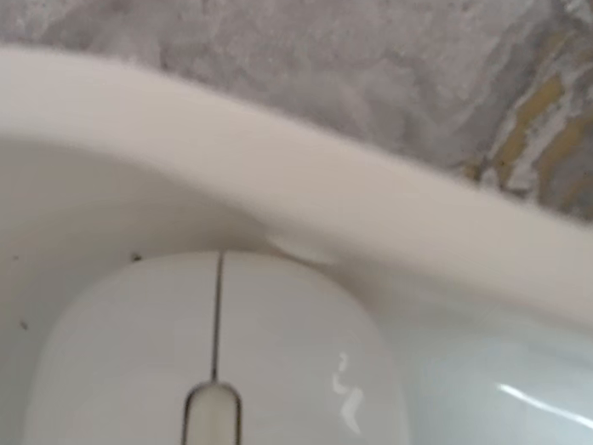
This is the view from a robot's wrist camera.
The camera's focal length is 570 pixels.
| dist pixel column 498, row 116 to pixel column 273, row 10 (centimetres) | 4 |
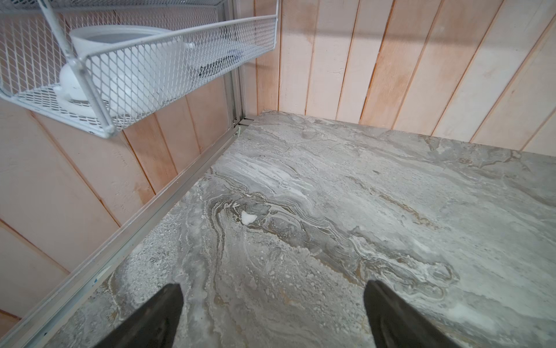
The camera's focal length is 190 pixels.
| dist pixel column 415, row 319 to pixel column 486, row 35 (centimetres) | 42 |
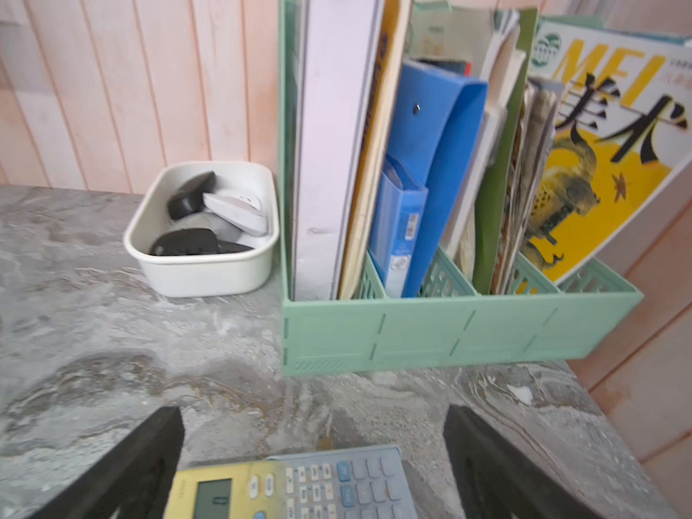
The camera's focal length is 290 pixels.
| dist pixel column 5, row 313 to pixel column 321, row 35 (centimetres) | 40 |
